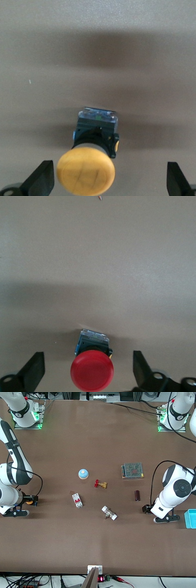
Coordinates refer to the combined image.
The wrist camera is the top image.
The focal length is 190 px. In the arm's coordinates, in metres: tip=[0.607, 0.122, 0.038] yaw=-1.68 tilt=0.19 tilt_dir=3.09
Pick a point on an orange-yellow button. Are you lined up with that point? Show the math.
Orange-yellow button: at (85, 172)
Going straight down, the gripper lands at: (113, 141)
Offset right in the picture ≈ -0.016 m
Offset up in the picture ≈ 0.023 m (measured in the arm's xy plane; from this camera angle, the point appears below the landing spot)
Picture right, in the arm's axes = (cos(yaw), sin(yaw)) = (cos(-1.68), sin(-1.68)) = (-0.109, -0.994)
Picture up, in the arm's axes = (-sin(yaw), cos(yaw)) = (0.994, -0.109)
Move = offset right × picture right + offset up × picture up = -0.016 × (-0.109, -0.994) + 0.023 × (0.994, -0.109) = (0.025, 0.013) m
Target = tip + move = (0.607, 0.122) + (0.025, 0.013) = (0.632, 0.135) m
Length of the move = √(0.025² + 0.013²) = 0.028 m
Lined up (within 0.02 m)? 0.028 ≥ 0.02, so no
